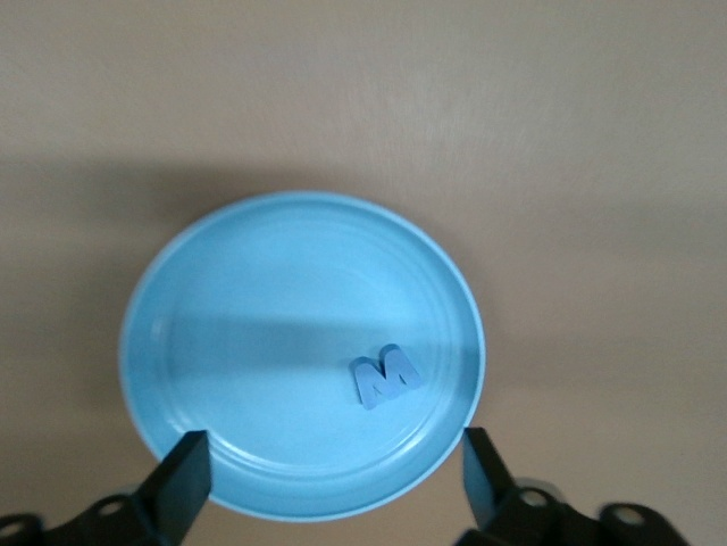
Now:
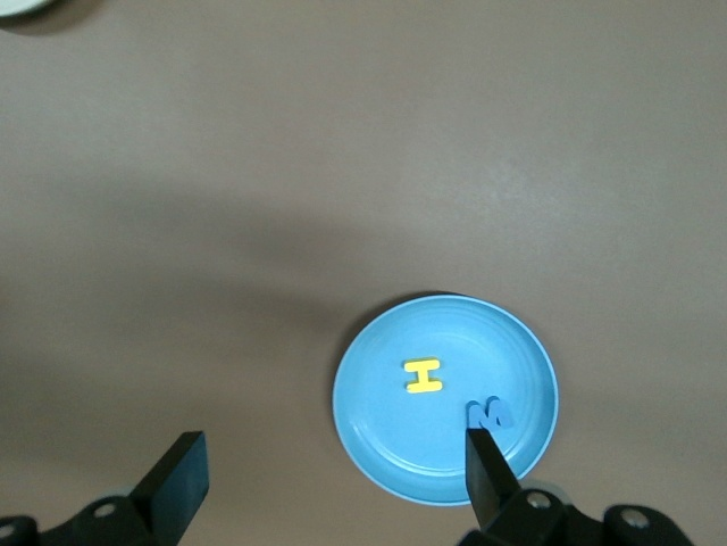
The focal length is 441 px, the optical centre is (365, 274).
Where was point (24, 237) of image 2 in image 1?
out of view
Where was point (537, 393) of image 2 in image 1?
[455, 332]
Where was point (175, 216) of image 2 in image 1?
out of view
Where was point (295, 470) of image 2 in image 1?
hidden
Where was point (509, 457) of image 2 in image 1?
[424, 431]
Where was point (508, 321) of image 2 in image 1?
[394, 225]
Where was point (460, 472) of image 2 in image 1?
[356, 462]
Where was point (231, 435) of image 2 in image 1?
out of view
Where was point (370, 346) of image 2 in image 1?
[177, 295]
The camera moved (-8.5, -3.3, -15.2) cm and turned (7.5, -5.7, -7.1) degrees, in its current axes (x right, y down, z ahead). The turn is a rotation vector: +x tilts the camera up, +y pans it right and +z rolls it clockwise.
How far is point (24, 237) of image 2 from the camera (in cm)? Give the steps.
Same point in image 1: out of view, so can't triangulate
Depth: about 41.3 cm
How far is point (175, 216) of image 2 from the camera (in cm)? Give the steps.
Same point in image 1: out of view, so can't triangulate
Depth: about 40.2 cm
